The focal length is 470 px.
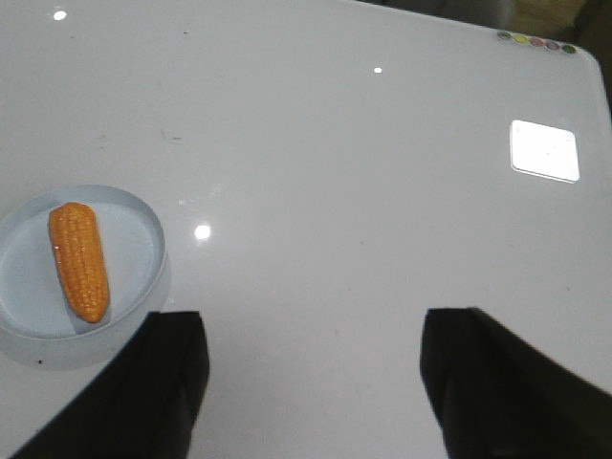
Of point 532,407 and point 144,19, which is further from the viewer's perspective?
point 144,19

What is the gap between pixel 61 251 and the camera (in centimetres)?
47.2

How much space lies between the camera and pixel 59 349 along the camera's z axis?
1.505 ft

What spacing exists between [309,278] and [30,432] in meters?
0.296

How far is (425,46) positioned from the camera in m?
0.779

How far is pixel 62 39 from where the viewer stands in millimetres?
701

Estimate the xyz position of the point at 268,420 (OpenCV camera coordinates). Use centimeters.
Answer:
(-3.2, 18.8, 44.2)

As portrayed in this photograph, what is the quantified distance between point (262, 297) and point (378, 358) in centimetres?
13.6

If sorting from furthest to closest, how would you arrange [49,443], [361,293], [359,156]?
1. [359,156]
2. [361,293]
3. [49,443]

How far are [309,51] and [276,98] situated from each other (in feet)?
0.392

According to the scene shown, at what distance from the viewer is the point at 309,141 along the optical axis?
2.093 feet

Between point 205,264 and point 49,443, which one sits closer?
point 49,443

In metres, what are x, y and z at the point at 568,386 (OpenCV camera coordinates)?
(0.044, 0.028, 0.079)

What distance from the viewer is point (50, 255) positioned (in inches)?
20.09

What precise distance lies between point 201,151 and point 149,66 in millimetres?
179

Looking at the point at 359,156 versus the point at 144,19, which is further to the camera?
the point at 144,19

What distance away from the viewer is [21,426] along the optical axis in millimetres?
419

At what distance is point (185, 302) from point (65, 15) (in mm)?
522

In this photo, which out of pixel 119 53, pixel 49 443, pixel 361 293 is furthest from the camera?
pixel 119 53

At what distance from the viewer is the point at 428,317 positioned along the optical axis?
11.0cm

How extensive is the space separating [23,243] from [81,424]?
51.4cm

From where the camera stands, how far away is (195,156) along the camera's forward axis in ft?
1.983

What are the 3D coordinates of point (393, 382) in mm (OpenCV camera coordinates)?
(90, 163, 472)
